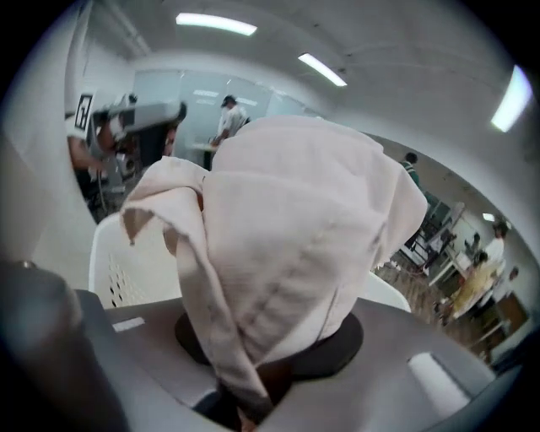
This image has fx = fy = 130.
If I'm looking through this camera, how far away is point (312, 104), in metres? ~2.852 metres.
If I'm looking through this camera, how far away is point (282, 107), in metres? ~2.702 metres.
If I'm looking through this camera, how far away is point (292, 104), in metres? ~2.709 metres.
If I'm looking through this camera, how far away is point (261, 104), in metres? ~2.487 metres.
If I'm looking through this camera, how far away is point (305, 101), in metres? ~2.748 metres.
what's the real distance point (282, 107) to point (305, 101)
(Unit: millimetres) ~741 millimetres.
